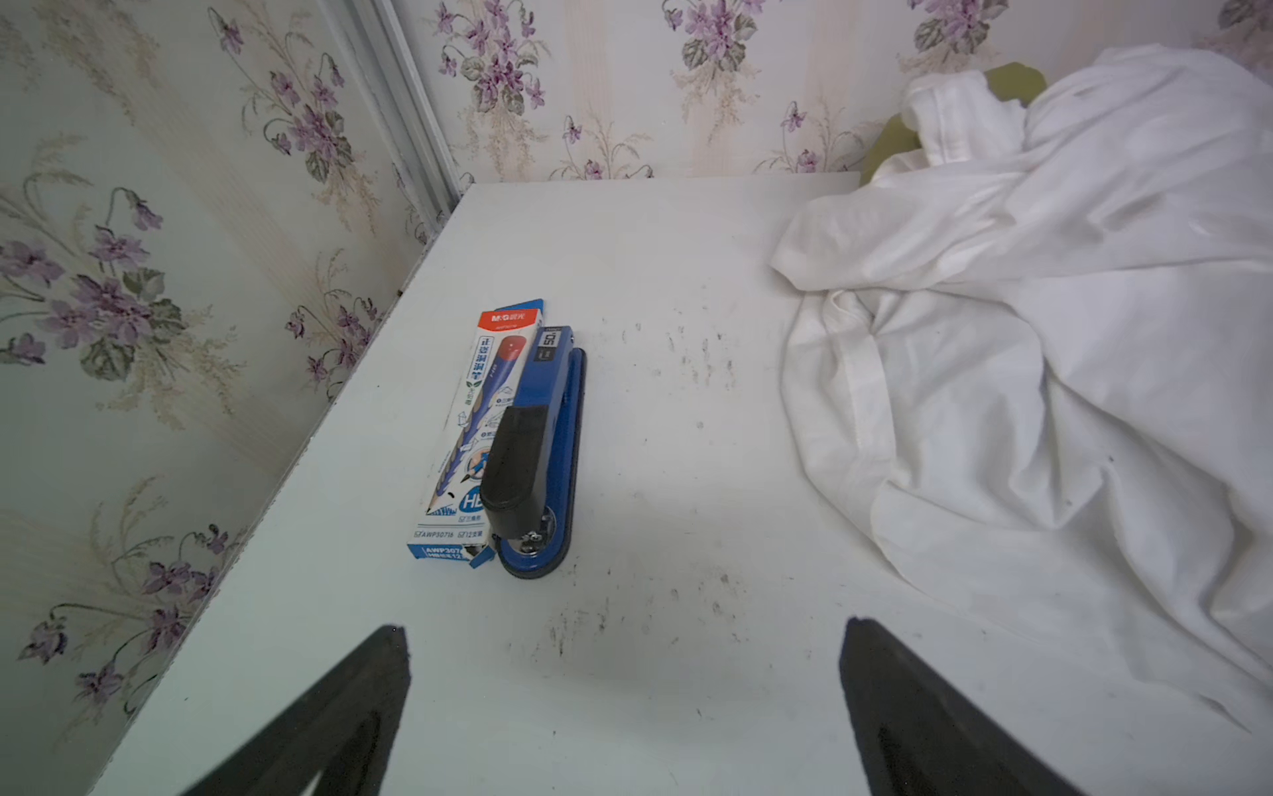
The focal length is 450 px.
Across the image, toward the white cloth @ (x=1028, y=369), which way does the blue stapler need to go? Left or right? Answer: Right.
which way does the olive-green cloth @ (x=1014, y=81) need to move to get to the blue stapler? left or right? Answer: Left.
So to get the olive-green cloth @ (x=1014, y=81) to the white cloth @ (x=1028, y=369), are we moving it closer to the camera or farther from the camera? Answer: Closer.
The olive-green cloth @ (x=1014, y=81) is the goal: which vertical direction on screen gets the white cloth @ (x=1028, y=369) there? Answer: Up.
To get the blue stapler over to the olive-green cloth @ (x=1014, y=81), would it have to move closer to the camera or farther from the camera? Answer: Farther.
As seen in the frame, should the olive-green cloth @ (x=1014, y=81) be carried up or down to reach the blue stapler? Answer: Down.
